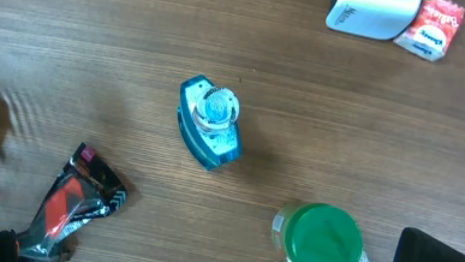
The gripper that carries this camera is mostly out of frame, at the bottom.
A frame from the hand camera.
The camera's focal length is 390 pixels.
How far do I shift left or right to line up with the blue bottle? Answer in m. Tell me briefly. -> About 0.006m to the right, I think.
For alignment with the dark wrapper, what lateral step should the arm take? Answer in m. Tell me briefly. -> Roughly 0.135m to the left for the dark wrapper.
How far is the green-lidded jar displaced sideways from the gripper fingers? Answer in m. Tell me briefly. -> 0.108m to the right, roughly.
how far do the fingers have to go forward to get to the dark wrapper
Answer in m. Tell me briefly. -> 0.239m or so.
Tell me the along-axis distance from the gripper's tips to the green-lidded jar. Answer in m. Tell me briefly. -> About 0.193m along the axis.
In the approach direction, what's the distance between the fingertips and the blue bottle? Answer in m. Tell me briefly. -> 0.171m in the pointing direction.
